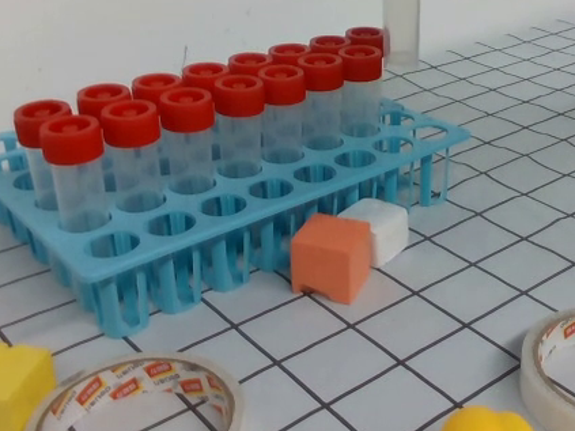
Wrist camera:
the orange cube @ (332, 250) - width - 5 centimetres.
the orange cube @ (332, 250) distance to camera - 47 centimetres.
